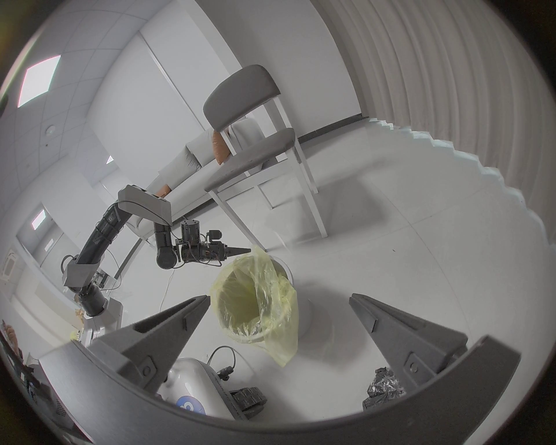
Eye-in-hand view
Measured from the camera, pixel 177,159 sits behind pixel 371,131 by 0.54m.
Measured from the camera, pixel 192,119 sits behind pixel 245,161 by 1.19m.
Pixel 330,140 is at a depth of 1.52m.
